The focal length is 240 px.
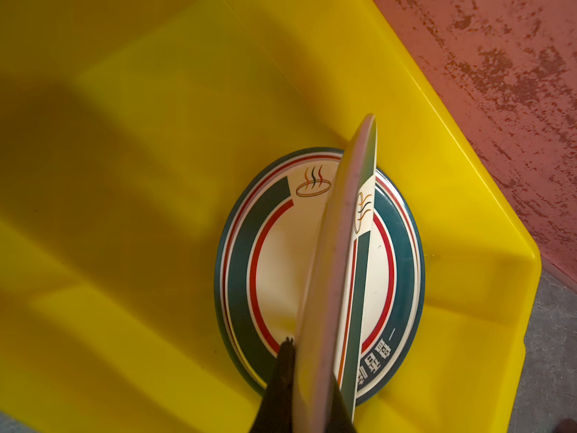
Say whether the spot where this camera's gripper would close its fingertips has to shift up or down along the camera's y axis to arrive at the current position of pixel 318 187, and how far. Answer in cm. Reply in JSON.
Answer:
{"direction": "up", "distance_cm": 7.2}

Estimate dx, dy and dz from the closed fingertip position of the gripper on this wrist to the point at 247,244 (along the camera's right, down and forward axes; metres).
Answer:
(-0.033, -0.032, 0.081)

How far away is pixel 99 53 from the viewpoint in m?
0.173

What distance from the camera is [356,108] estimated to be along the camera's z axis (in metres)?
0.202

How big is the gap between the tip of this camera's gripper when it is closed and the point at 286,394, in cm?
2.7

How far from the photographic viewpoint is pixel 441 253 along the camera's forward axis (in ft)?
0.854

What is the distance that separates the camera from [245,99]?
0.696 ft

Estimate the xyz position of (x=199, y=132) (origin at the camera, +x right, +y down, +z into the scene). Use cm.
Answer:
(-6.9, -6.2, 19.6)

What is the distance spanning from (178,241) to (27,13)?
0.133m

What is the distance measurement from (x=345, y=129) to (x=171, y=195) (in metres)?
0.158

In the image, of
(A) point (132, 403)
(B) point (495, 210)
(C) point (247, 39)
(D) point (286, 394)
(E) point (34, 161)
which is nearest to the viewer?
(D) point (286, 394)

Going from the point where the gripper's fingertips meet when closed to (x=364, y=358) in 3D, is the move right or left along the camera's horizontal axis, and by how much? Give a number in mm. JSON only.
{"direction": "right", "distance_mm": 61}

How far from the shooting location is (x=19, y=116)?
15.6cm

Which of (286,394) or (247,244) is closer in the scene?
(286,394)

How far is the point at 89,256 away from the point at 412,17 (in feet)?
0.920

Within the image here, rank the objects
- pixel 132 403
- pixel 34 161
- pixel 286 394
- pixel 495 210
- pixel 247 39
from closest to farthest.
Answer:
pixel 286 394, pixel 132 403, pixel 34 161, pixel 495 210, pixel 247 39

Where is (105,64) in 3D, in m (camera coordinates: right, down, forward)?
(-0.128, -0.100, 0.178)

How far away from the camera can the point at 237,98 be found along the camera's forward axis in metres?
0.210

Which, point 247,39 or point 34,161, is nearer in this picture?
point 34,161

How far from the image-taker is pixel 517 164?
26.2 cm

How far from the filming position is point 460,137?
171 mm

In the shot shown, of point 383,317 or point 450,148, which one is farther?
point 383,317

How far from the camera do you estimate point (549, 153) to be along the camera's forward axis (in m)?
0.233

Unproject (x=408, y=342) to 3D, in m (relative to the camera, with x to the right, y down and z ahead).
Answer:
(0.108, 0.106, 0.214)

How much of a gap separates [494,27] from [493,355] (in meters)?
0.225

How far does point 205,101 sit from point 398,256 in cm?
21.5

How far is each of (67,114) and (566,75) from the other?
1.171 ft
